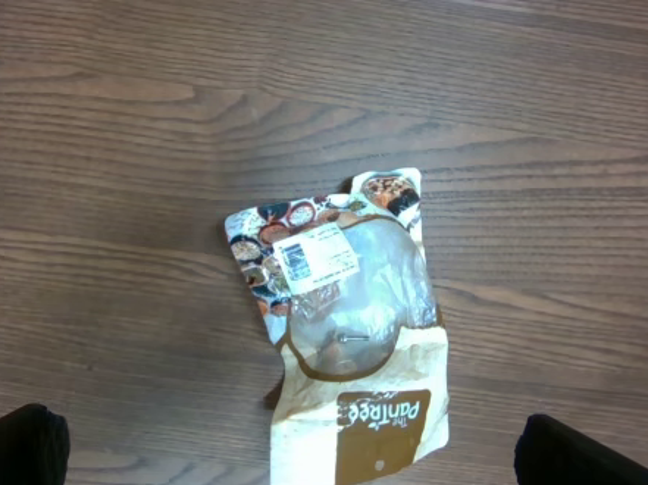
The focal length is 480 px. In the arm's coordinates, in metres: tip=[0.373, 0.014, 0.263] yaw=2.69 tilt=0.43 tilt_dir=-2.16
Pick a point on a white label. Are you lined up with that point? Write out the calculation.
White label: at (318, 257)
Where the gripper would land: (265, 303)
Gap right in the image ≈ 0.035 m
Gap up in the image ≈ 0.031 m
Image right, in the arm's axes = (cos(yaw), sin(yaw)) = (cos(2.69), sin(2.69)) = (-0.900, 0.436)
Image up, in the arm's axes = (-sin(yaw), cos(yaw)) = (-0.436, -0.900)
Move = gap right · image right + gap up · image up = 0.035 · (-0.900, 0.436) + 0.031 · (-0.436, -0.900) = (-0.045, -0.013) m
Target = tip + move = (0.373, 0.014) + (-0.045, -0.013) = (0.328, 0.001) m
Length of the move = √((-0.045)² + (-0.013)²) = 0.047 m
Lined up (within 0.02 m)? 0.047 ≥ 0.02, so no
